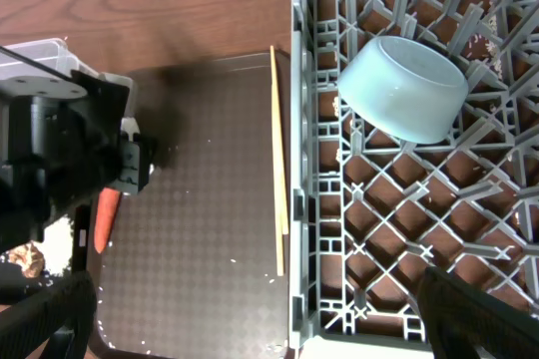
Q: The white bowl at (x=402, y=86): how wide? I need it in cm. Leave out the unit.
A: 10.2
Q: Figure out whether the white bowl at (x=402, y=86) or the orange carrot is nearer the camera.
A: white bowl
